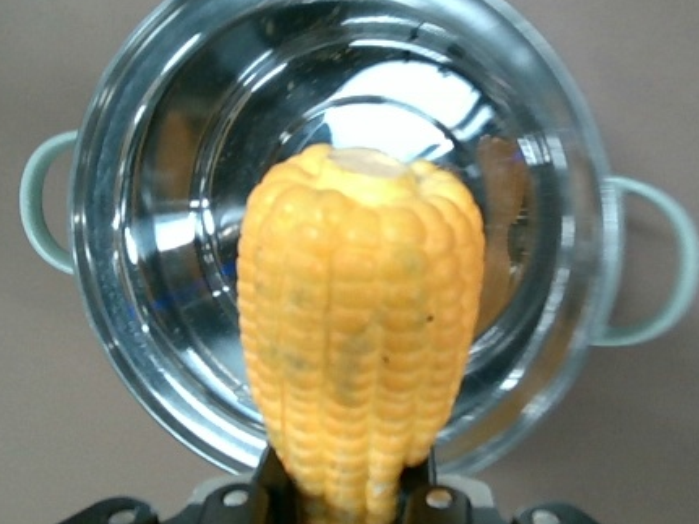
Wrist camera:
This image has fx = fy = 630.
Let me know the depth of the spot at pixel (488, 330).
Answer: 27.7 cm.
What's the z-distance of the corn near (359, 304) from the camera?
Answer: 10.5 cm.
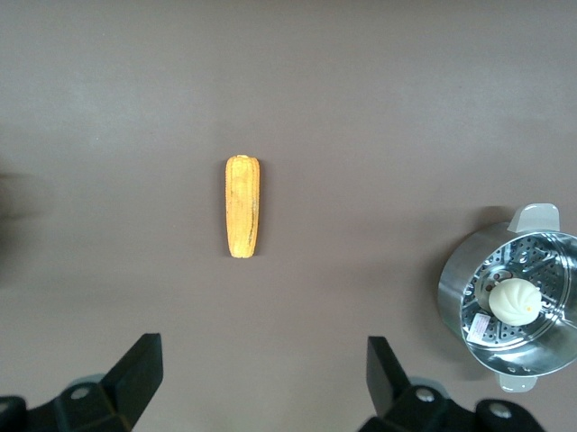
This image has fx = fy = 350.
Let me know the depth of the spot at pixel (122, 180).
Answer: 53.9 cm.
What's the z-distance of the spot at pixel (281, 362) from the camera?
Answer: 61.2 cm.
